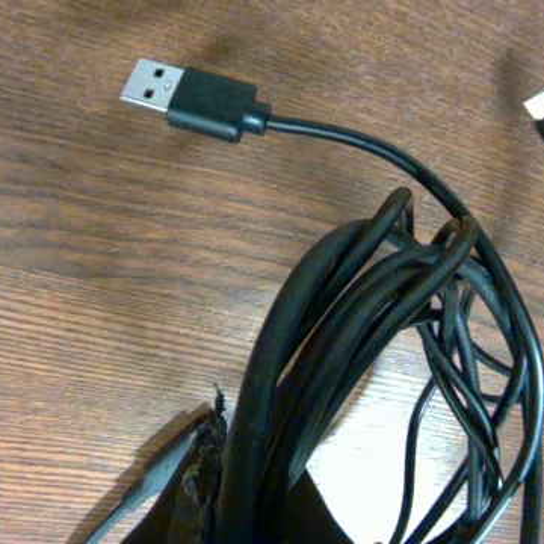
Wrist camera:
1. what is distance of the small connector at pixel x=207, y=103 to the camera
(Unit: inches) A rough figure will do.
5 in
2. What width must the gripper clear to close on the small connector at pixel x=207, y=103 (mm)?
15 mm
